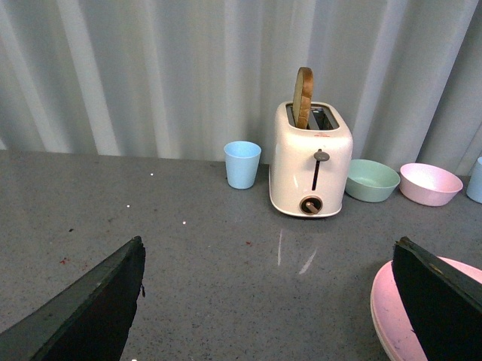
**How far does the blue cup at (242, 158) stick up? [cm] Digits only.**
8.1

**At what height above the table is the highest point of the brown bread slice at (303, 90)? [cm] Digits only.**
24.6

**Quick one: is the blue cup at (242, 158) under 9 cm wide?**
yes

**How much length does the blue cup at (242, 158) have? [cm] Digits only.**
10.8

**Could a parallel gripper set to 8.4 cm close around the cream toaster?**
no

